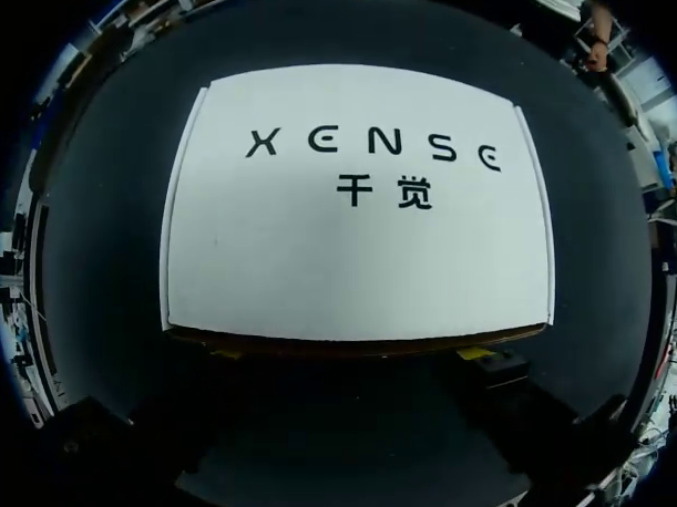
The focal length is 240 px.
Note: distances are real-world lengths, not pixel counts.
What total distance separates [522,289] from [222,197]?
0.143m

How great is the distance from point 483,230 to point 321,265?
0.070m

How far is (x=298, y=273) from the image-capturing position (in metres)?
0.085

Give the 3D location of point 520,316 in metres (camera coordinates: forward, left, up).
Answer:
(0.083, -0.086, -0.029)

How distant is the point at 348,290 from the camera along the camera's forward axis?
8.4 cm

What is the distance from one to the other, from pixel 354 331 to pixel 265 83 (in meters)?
0.130

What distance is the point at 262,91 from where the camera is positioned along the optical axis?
9.6 centimetres

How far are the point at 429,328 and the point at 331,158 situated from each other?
7.8 cm

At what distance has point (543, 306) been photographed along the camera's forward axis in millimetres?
84

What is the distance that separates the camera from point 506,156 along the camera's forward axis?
9.3cm

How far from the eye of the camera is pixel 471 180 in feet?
0.295

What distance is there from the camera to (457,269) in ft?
0.279

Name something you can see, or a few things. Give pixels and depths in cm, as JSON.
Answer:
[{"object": "box", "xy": [358, 230], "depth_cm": 8.7}]

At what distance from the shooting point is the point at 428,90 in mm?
96

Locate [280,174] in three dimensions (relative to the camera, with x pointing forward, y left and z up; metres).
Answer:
(0.091, 0.024, 0.033)
